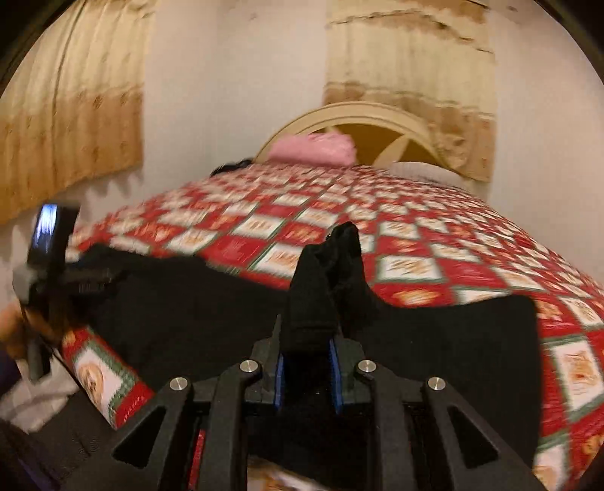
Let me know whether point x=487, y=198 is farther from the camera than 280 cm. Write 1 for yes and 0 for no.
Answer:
0
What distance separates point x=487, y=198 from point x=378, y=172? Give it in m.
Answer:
1.056 m
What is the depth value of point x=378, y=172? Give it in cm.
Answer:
Around 146.5 cm.
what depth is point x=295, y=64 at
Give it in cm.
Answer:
Roughly 155.3 cm from the viewpoint.
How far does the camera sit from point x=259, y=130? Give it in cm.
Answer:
That's 189.6 cm.
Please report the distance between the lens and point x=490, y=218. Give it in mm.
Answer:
I'd say 674 mm.
